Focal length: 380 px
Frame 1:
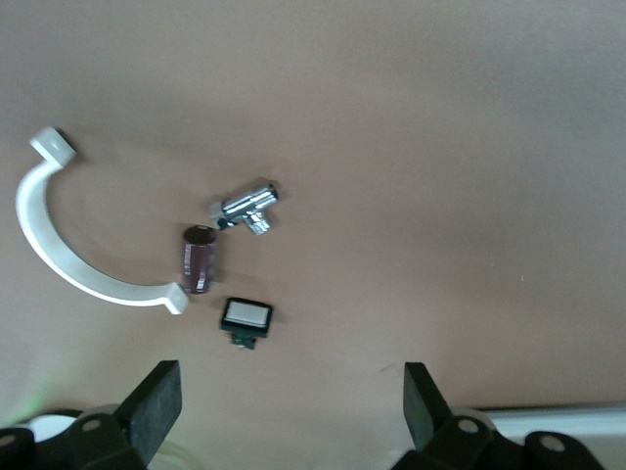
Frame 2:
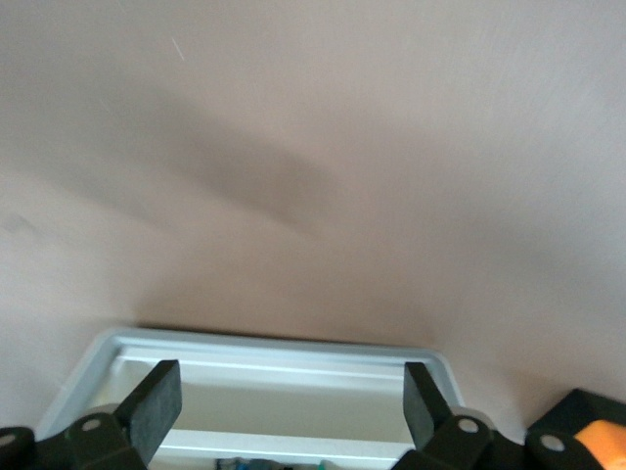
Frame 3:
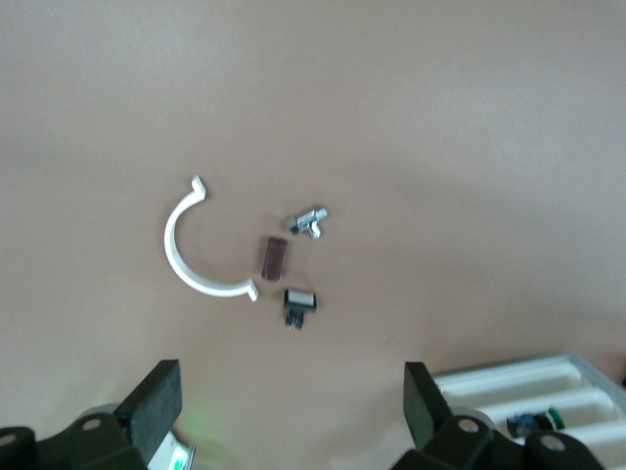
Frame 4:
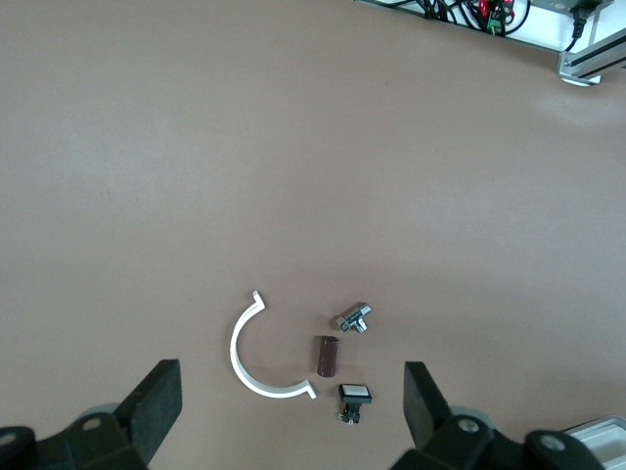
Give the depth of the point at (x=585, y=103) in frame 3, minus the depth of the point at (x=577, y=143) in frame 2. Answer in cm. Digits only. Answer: 31.8
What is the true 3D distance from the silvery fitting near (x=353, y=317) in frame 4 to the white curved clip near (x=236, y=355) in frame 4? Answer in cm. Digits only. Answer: 19.9
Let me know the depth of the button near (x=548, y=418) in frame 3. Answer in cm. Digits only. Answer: 62.0
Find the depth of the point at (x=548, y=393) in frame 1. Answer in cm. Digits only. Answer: 46.0
